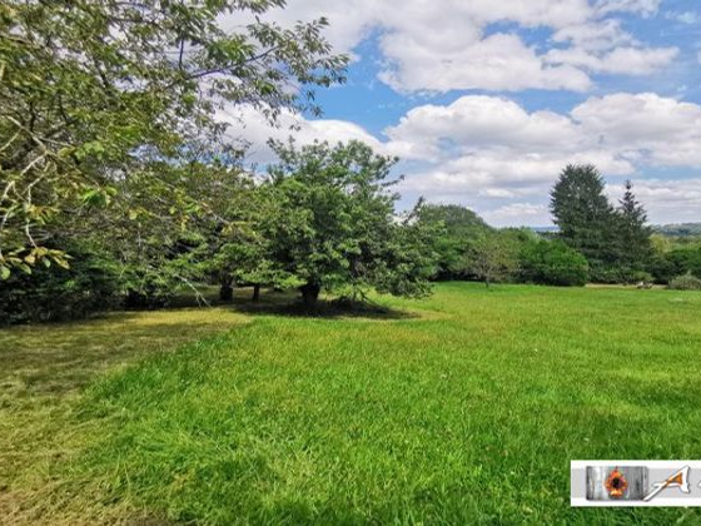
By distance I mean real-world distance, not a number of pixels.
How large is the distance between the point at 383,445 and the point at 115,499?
1.71 metres

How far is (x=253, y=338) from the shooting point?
8289mm

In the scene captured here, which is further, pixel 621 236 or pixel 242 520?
pixel 621 236

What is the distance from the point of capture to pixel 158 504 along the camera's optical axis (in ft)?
9.03

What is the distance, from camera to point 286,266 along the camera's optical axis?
13.2m

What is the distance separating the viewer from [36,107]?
3.42 meters

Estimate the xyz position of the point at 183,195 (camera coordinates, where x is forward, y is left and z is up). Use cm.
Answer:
(314, 109, 44)

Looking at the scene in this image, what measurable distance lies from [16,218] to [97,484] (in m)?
2.11

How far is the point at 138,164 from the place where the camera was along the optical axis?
14.3 ft

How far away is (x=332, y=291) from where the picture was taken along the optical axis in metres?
12.9

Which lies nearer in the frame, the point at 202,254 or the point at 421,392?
the point at 421,392

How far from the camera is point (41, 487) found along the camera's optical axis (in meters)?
2.91

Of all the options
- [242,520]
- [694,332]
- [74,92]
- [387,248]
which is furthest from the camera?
[387,248]

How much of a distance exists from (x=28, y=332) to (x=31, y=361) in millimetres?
3275

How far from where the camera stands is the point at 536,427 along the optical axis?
3671 mm

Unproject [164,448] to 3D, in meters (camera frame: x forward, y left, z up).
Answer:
(3.40, 1.30, -1.32)

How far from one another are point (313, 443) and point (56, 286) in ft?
31.6

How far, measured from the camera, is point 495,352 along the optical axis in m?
7.53

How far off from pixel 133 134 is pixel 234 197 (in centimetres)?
357

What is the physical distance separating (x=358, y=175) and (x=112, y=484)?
12.0 metres

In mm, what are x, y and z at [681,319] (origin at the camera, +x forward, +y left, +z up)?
(13588, -10518, -1816)

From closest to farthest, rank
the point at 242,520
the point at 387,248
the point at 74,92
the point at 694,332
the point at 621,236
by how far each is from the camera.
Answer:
the point at 242,520
the point at 74,92
the point at 694,332
the point at 387,248
the point at 621,236
